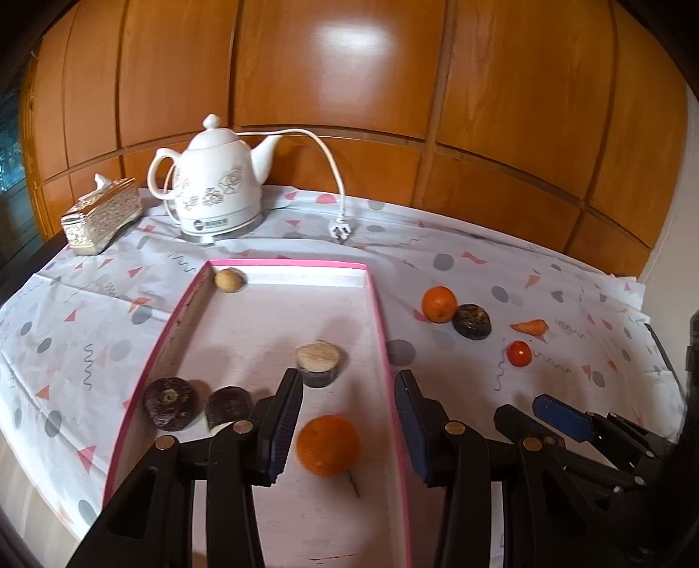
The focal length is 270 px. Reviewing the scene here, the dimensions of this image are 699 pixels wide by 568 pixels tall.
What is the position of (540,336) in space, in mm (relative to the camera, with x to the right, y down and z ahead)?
(260, 42, 290)

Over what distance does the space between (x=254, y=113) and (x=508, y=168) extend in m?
0.492

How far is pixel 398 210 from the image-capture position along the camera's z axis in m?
0.451

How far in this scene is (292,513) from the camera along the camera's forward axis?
0.128m

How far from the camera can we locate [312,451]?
0.136 meters

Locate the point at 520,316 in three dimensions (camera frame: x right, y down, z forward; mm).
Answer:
(239, 17, 314)

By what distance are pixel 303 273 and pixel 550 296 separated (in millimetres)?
391

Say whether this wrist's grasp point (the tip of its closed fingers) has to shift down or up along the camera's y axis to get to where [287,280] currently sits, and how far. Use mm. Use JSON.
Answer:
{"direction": "up", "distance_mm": 62}

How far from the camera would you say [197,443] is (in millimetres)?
70

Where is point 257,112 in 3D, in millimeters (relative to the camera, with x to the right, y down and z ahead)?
(-168, -360, 389)

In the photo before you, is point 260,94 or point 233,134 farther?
point 260,94

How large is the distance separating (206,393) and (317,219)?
13.40 inches

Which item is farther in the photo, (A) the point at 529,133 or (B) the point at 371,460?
(A) the point at 529,133

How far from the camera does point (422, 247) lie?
38.9 centimetres

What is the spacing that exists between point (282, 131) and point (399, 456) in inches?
19.65

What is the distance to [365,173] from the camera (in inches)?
17.74

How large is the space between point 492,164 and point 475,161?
0.113 feet

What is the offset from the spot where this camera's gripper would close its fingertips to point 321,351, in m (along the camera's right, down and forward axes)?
(-0.019, 0.000, 0.071)

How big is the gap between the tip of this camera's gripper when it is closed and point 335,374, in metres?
0.087

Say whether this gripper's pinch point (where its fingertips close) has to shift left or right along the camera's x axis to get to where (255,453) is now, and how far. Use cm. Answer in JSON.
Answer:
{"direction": "left", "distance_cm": 2.7}

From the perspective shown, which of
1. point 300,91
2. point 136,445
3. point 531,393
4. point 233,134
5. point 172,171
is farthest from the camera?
point 172,171

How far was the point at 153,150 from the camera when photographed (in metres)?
0.436

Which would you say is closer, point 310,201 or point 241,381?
point 241,381

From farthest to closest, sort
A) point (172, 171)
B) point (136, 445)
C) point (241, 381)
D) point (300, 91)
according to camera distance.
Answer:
point (172, 171) > point (300, 91) > point (241, 381) > point (136, 445)

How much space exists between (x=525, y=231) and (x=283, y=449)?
58.8cm

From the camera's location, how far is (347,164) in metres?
0.442

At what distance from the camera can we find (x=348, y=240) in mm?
398
